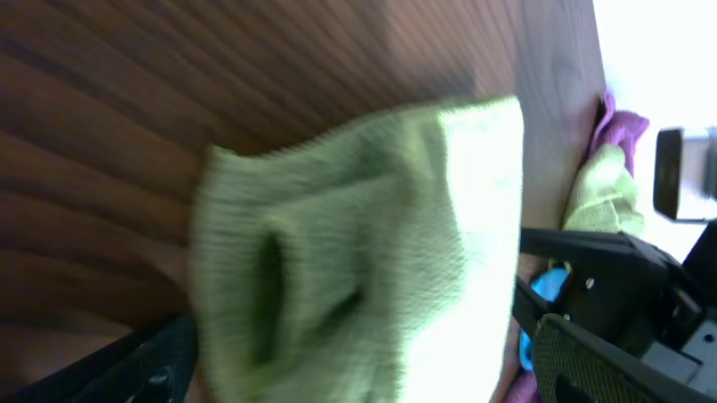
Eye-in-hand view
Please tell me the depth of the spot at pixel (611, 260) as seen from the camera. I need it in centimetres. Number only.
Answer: 16.4
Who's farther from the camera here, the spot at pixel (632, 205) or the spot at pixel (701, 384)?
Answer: spot at pixel (632, 205)
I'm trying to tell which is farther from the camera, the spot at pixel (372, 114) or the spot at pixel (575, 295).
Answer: spot at pixel (575, 295)
